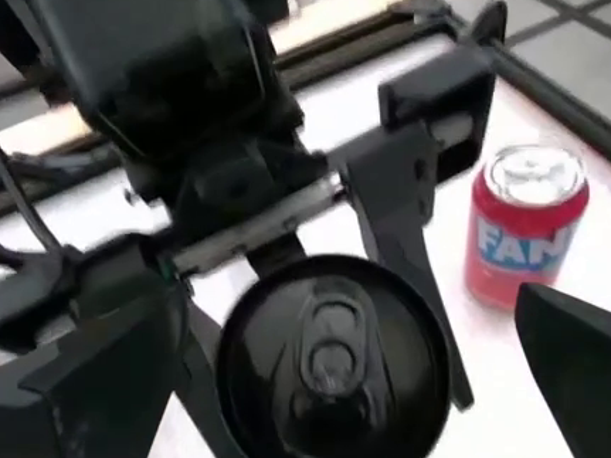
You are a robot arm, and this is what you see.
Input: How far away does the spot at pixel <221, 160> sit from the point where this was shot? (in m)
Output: It's 0.146 metres away.
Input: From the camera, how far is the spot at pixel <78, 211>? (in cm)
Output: Close to 51.9 centimetres.
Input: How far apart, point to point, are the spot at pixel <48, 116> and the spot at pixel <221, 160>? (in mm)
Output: Around 604 millimetres, point to point.
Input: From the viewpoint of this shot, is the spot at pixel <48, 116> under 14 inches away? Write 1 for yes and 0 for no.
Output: 0
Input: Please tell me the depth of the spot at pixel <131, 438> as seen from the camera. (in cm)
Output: 8.0 centimetres from the camera.
